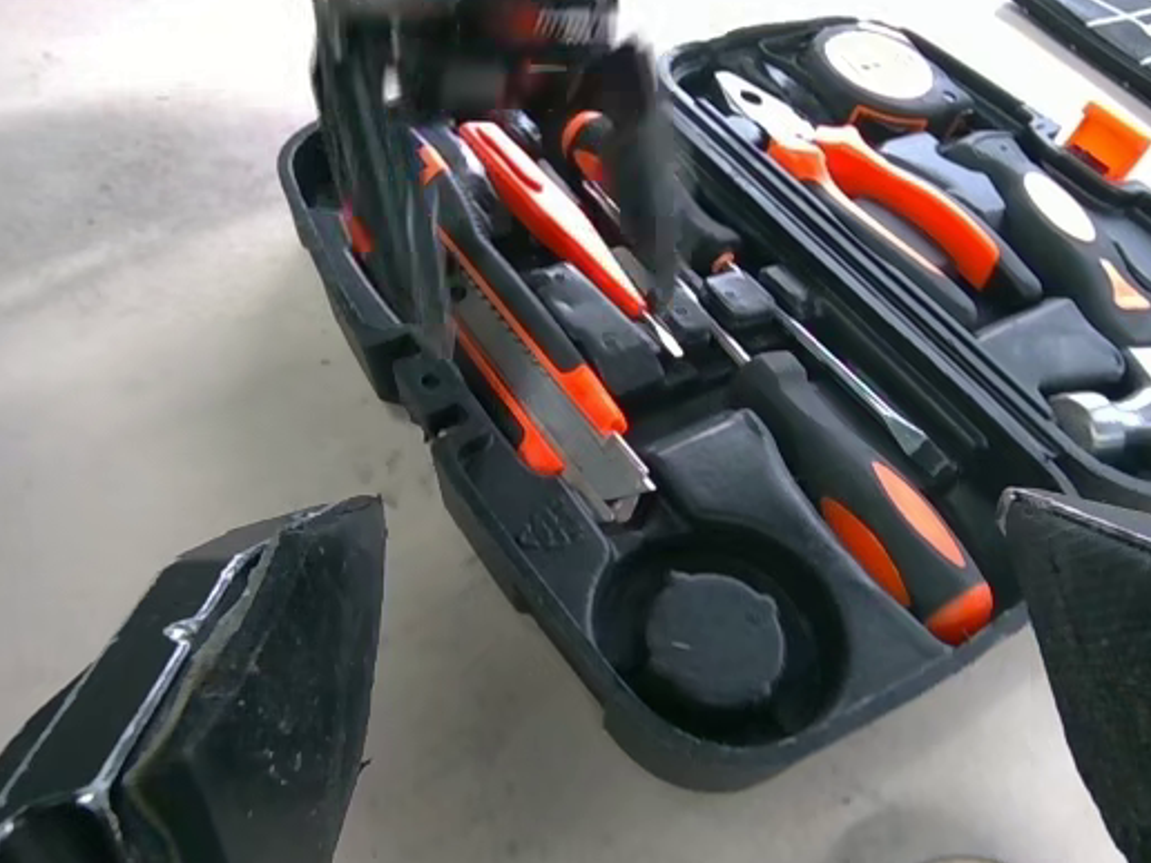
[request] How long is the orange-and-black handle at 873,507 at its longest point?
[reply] ~9.1 centimeters
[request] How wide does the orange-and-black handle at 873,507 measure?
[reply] ~2.5 centimeters
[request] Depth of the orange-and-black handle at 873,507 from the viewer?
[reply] ~22.5 centimeters
